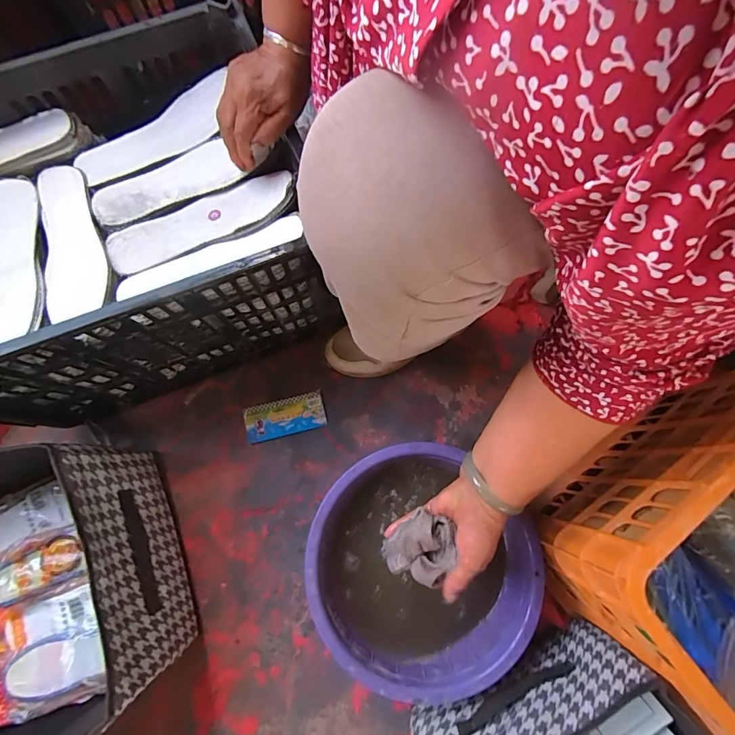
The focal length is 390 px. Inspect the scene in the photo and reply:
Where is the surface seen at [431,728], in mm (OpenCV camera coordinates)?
(79, 444, 483)

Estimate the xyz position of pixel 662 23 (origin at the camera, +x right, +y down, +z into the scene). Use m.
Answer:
(0.076, -0.088, 0.101)

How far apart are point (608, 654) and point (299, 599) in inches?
15.77

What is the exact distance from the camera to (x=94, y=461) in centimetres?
48.6

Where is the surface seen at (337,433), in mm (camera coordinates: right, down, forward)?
(-48, 106, 630)

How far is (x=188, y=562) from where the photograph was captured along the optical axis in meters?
0.591

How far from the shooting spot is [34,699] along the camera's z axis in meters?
0.502

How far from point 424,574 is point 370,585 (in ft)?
0.452

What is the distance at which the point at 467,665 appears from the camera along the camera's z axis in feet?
1.618

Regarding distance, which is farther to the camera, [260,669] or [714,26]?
[260,669]

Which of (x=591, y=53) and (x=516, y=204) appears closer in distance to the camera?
(x=591, y=53)

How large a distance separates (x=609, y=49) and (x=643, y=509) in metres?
0.444

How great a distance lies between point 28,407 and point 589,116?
66.2 centimetres

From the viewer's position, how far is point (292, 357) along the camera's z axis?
65.4 centimetres

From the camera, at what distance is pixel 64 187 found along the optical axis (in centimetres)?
48.1

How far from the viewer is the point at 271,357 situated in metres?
0.654

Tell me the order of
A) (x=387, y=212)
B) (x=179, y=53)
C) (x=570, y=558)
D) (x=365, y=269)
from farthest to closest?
(x=179, y=53)
(x=570, y=558)
(x=365, y=269)
(x=387, y=212)

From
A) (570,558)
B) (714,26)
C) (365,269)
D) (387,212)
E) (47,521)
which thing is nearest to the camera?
(714,26)

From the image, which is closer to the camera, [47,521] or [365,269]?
[365,269]

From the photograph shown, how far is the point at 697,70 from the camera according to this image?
4.04 inches

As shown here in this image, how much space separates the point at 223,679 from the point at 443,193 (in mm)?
692

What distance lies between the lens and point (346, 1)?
7.45 inches

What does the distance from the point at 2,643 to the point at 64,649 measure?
99 mm
